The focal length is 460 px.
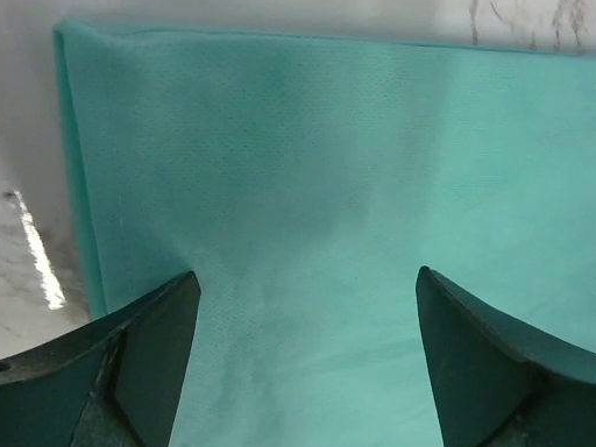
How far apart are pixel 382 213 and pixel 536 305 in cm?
11.5

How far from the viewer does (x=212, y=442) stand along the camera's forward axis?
0.181 meters

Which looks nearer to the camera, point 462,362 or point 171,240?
point 462,362

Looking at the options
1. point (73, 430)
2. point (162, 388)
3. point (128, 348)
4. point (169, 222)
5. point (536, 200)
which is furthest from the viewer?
point (536, 200)

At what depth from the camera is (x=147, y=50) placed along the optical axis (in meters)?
0.114

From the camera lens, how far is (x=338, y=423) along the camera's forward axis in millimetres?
210

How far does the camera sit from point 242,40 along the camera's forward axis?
0.122 meters

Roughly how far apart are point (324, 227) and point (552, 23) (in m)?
0.112

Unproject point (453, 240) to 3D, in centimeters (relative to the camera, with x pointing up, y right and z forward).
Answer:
(-0.7, 6.4, 18.6)

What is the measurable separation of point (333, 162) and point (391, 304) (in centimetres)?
7.0

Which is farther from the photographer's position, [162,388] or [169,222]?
[169,222]

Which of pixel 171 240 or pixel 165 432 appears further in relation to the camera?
pixel 171 240

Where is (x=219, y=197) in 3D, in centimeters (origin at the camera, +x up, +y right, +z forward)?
(0.8, -2.4, 14.0)

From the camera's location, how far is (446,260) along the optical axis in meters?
0.189

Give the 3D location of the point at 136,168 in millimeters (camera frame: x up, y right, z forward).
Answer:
(15, -44, 126)

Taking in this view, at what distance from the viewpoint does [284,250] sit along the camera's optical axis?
0.517 feet

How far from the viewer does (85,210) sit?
0.129 meters

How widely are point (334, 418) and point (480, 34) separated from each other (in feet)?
0.555

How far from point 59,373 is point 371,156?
11.4cm

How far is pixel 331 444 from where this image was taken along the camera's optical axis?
0.214 meters

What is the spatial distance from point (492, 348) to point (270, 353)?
10.5 cm

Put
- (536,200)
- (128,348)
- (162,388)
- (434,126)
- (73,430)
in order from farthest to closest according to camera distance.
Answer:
(536,200), (434,126), (162,388), (128,348), (73,430)

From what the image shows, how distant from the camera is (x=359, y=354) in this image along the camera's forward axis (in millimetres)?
194
